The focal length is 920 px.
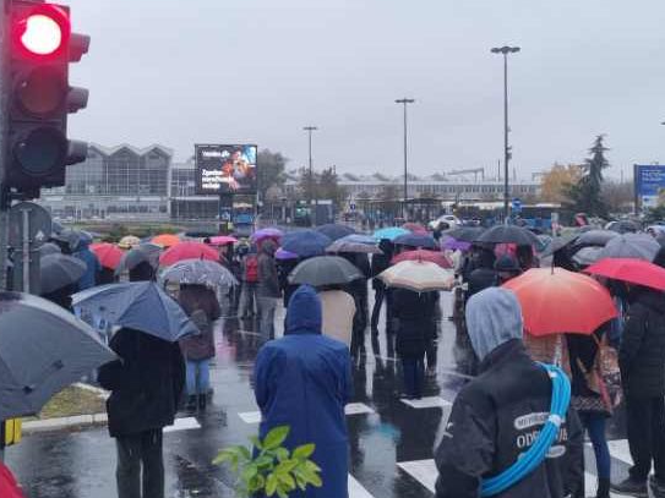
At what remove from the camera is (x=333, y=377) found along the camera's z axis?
5.28 meters

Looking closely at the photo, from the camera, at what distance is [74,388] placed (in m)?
12.0

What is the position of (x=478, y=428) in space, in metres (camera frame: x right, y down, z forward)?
(0.58, 0.72, 3.62)

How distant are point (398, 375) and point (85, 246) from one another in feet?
23.8

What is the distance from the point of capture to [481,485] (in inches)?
145

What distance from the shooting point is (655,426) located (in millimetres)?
7734

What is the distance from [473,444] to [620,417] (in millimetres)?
7702

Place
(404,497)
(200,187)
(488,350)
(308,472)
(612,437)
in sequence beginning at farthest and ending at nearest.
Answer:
(200,187) > (612,437) > (404,497) > (488,350) > (308,472)

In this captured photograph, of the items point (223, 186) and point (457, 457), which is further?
point (223, 186)

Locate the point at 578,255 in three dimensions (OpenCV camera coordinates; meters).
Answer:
(3.74, 0.09, 13.76)

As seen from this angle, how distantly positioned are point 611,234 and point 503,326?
475 inches

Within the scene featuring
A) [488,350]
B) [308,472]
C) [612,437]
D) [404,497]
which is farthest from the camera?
[612,437]

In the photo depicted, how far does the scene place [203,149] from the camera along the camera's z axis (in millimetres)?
58161

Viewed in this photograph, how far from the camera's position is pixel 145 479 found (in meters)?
6.84

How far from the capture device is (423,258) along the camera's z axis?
1273 centimetres

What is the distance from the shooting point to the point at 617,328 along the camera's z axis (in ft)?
43.5

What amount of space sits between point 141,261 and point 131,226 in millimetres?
59799

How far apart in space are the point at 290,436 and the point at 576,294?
8.74ft

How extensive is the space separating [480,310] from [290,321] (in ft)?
5.78

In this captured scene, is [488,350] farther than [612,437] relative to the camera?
No

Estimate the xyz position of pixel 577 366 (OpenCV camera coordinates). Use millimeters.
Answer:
(1941, 932, 7171)

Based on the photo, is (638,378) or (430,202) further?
(430,202)

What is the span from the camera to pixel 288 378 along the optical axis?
17.1ft
